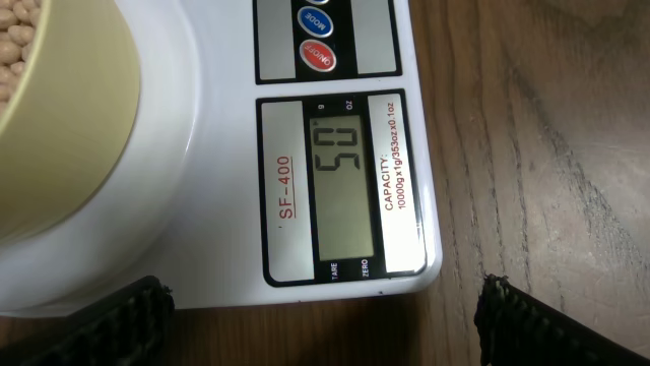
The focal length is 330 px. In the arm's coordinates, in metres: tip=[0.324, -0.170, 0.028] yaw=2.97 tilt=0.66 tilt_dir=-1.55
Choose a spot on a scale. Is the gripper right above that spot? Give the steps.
Scale: pixel (262, 203)
Where the gripper would land: (330, 293)
Error right in the picture ≈ -0.024 m
Error up in the picture ≈ 0.030 m
Picture right, in the arm's axes = (cos(yaw), sin(yaw)) = (cos(2.97), sin(2.97)) = (-0.985, 0.171)
Picture up, in the arm's axes = (-sin(yaw), cos(yaw)) = (-0.171, -0.985)
Move = error right * picture right + error up * picture up = -0.024 * (-0.985, 0.171) + 0.030 * (-0.171, -0.985) = (0.019, -0.034) m
Target = tip + move = (0.324, -0.170) + (0.019, -0.034) = (0.343, -0.204) m
Length of the move = sqrt(0.019^2 + (-0.034)^2) = 0.039 m
Lined up (within 0.02 m)? 0.039 >= 0.02, so no
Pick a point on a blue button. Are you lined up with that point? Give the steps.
Blue button: pixel (315, 20)
Where the gripper would land: (330, 293)
Error right in the picture ≈ -0.007 m
Error up in the picture ≈ 0.103 m
Picture right, in the arm's axes = (cos(yaw), sin(yaw)) = (cos(2.97), sin(2.97)) = (-0.985, 0.171)
Picture up, in the arm's axes = (-sin(yaw), cos(yaw)) = (-0.171, -0.985)
Move = error right * picture right + error up * picture up = -0.007 * (-0.985, 0.171) + 0.103 * (-0.171, -0.985) = (-0.011, -0.103) m
Target = tip + move = (0.324, -0.170) + (-0.011, -0.103) = (0.313, -0.273) m
Length of the move = sqrt((-0.011)^2 + (-0.103)^2) = 0.104 m
Lined up (within 0.02 m)? 0.104 >= 0.02, so no
